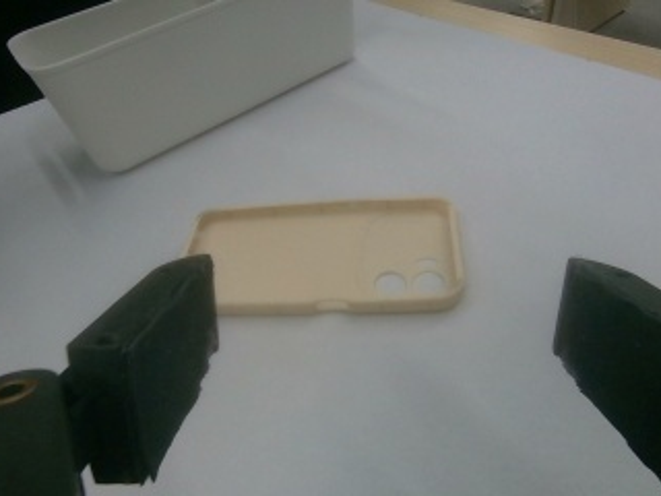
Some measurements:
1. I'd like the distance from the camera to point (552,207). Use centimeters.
26.9 cm.
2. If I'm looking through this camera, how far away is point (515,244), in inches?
10.0 in.
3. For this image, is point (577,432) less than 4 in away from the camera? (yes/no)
No.
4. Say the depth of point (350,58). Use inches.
17.1 in.
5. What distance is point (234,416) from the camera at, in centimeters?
21.0 cm.
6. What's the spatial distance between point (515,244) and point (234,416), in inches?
6.9 in.
